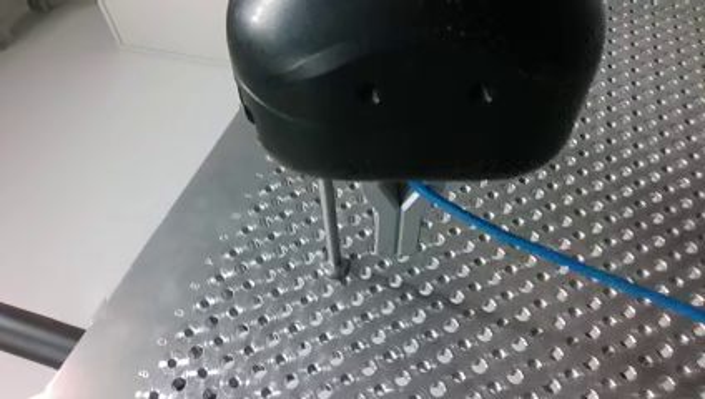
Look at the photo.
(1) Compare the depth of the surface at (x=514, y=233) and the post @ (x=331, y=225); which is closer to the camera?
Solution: post @ (x=331, y=225)
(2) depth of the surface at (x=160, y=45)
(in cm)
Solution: 161.8
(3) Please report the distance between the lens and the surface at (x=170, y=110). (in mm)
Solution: 1501
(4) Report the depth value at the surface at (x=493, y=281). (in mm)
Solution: 328
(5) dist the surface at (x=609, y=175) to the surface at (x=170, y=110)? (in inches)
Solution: 54.0
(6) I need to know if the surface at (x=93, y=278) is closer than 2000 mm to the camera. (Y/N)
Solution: Y
